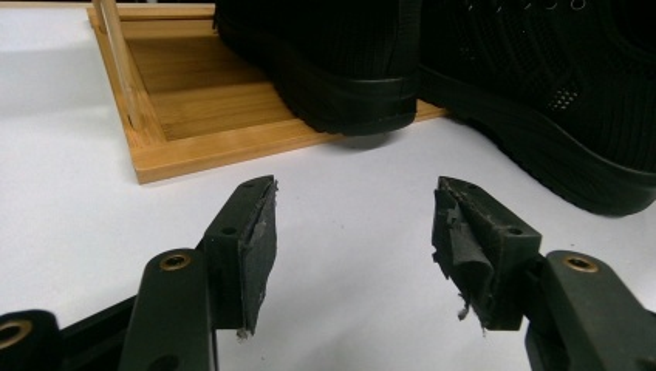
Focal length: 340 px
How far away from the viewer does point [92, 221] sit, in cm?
16.1 cm
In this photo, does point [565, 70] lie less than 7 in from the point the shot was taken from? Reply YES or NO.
NO
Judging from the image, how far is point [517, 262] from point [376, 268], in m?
0.104 m
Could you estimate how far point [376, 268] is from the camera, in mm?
172 mm
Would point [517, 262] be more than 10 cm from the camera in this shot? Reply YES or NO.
NO
